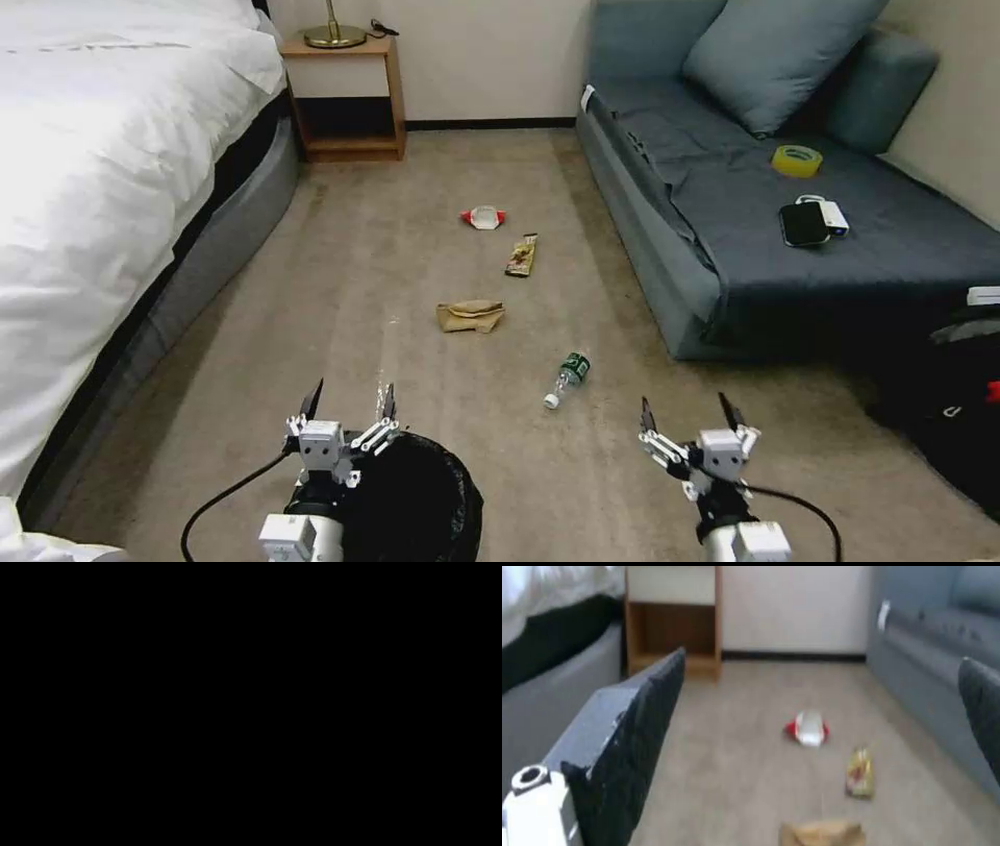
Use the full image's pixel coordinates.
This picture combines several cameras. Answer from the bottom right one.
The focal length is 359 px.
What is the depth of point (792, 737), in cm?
123.6
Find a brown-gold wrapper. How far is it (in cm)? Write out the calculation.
Location: (859, 773)
Endpoints: (846, 773), (873, 773)
Span in the image = 873 - 846 = 27 px
True span ≈ 7.8 cm
Depth = focal length * true span / span in the image = 359 * 7.8 / 27 = 103.7 cm
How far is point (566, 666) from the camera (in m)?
1.059
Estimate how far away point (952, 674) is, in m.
1.133
